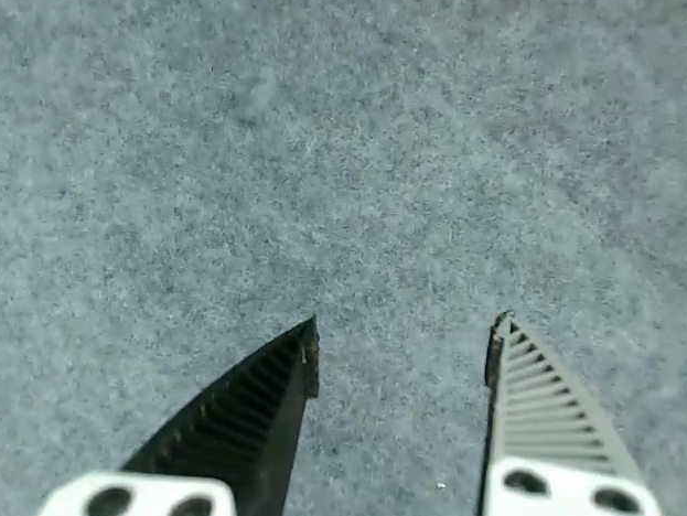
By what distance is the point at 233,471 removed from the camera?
0.272ft

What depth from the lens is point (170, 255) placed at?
20.3 centimetres

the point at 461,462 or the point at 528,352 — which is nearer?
the point at 528,352

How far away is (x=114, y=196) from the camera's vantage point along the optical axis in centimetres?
20.4

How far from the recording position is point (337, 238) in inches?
7.74

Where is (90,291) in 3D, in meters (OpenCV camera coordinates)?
(-0.104, 0.014, 0.207)

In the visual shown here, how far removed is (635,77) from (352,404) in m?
0.164

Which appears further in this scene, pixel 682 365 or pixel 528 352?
pixel 682 365

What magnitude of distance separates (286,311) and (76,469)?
11.2cm

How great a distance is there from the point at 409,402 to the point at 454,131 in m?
0.108

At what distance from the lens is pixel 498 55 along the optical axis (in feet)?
0.620

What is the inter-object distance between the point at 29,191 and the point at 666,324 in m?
0.257

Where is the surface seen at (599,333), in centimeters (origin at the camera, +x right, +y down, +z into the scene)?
(9.7, 2.9, 19.0)

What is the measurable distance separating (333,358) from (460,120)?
0.346 ft

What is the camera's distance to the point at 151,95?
201mm

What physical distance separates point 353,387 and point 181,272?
84mm

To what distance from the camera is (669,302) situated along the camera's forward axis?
187 mm

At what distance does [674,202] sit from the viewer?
0.186 metres

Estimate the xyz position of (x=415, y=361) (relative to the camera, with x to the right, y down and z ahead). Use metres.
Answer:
(0.028, 0.041, 0.197)

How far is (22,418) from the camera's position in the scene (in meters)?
0.211

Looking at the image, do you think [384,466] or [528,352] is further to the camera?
[384,466]
